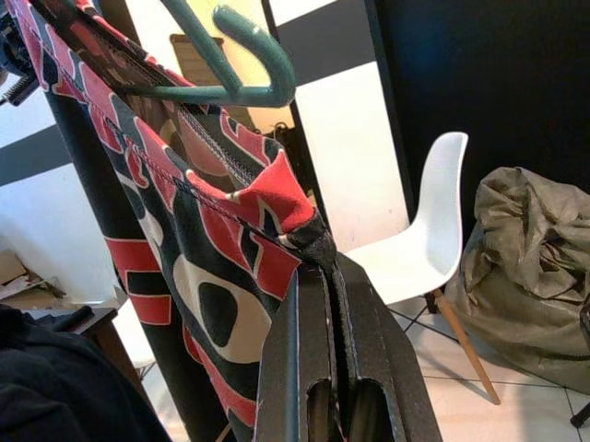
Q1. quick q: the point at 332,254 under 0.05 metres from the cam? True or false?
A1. False

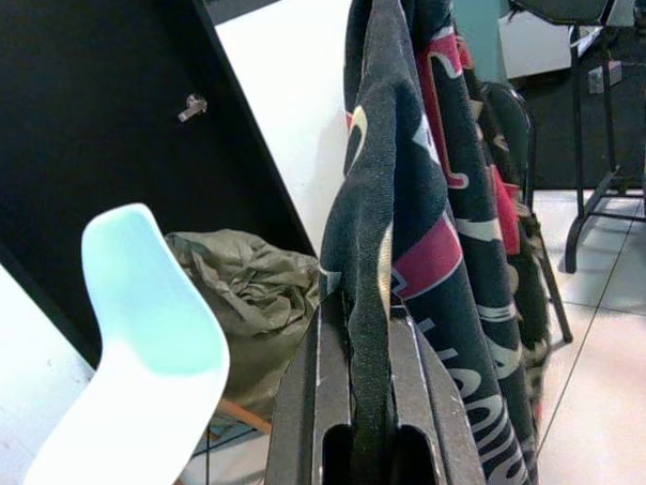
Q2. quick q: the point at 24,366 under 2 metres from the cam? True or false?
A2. True

